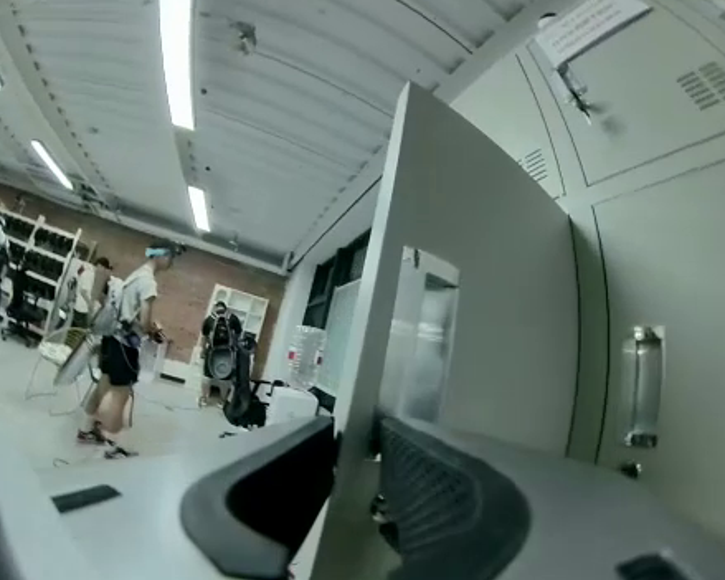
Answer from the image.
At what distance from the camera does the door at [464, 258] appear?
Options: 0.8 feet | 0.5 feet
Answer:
0.5 feet
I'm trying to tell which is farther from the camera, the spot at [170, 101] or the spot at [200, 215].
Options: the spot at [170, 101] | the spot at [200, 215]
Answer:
the spot at [200, 215]
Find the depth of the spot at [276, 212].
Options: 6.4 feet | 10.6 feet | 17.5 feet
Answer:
10.6 feet
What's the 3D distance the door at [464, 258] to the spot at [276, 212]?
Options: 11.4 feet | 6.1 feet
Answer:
11.4 feet
